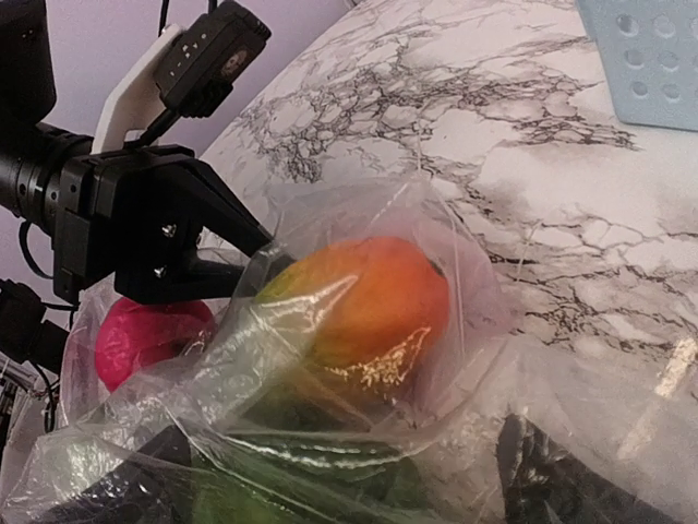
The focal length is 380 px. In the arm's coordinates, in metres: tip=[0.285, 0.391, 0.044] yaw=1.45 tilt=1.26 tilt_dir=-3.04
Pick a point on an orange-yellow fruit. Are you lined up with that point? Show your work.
Orange-yellow fruit: pixel (378, 306)
Where the gripper would land if it went straight down: (396, 464)
Offset right in the image ≈ 0.014 m, ignoring height (the point only appears left of the landing spot because of the viewpoint)
Offset up in the image ≈ 0.042 m
Image right, in the arm's axes = (cos(yaw), sin(yaw)) = (cos(1.45), sin(1.45)) = (0.121, 0.993)
Image up, in the arm's axes = (-sin(yaw), cos(yaw)) = (-0.993, 0.121)
Move = offset right × image right + offset up × image up = 0.014 × (0.121, 0.993) + 0.042 × (-0.993, 0.121) = (-0.040, 0.019) m
Target = tip + move = (0.285, 0.391) + (-0.040, 0.019) = (0.245, 0.410) m
Distance to move = √((-0.040)² + 0.019²) = 0.044 m
Lined up (within 0.02 m)? 0.044 ≥ 0.02, so no
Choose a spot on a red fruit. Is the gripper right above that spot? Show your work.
Red fruit: pixel (139, 335)
Where the gripper would land if it went straight down: (396, 464)
Offset right in the image ≈ -0.109 m
Offset up in the image ≈ 0.061 m
Image right, in the arm's axes = (cos(yaw), sin(yaw)) = (cos(1.45), sin(1.45)) = (0.121, 0.993)
Image up, in the arm's axes = (-sin(yaw), cos(yaw)) = (-0.993, 0.121)
Move = offset right × image right + offset up × image up = -0.109 × (0.121, 0.993) + 0.061 × (-0.993, 0.121) = (-0.074, -0.101) m
Target = tip + move = (0.285, 0.391) + (-0.074, -0.101) = (0.211, 0.290) m
Distance to move = √((-0.074)² + (-0.101)²) = 0.125 m
Lined up (within 0.02 m)? 0.125 ≥ 0.02, so no
